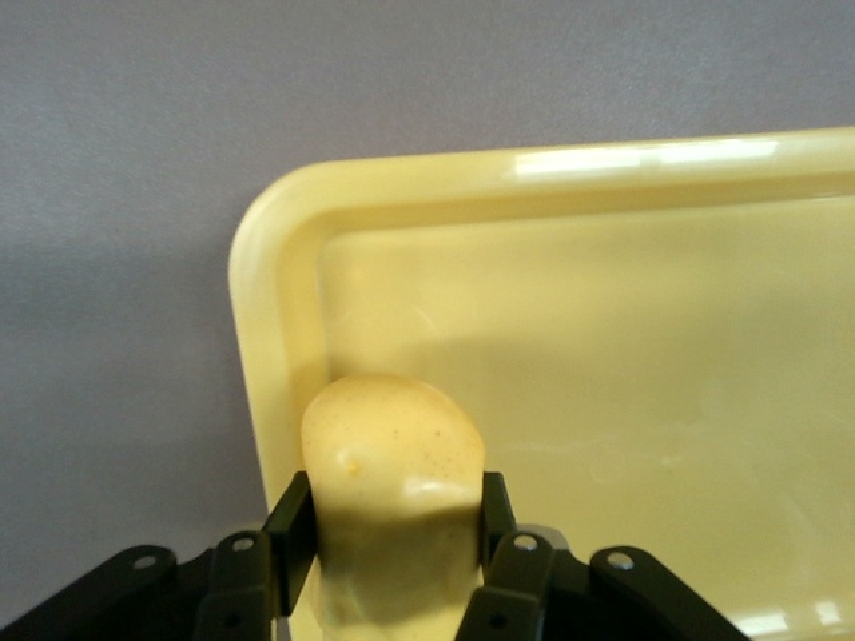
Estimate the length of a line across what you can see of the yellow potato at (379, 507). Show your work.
Actual span ≈ 4.3 cm
Edges: (315, 507), (480, 507)
Span in pixels = 480 - 315 = 165 px
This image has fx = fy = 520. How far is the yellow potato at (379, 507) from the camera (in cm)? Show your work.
Depth = focal length × actual span / span in pixels = 520 × 4.3 / 165 = 13.6 cm
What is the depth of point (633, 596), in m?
0.097
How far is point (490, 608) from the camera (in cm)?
8.8
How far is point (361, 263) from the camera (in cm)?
19.1
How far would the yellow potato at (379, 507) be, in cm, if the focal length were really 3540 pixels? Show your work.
Depth = focal length × actual span / span in pixels = 3540 × 4.3 / 165 = 92.3 cm
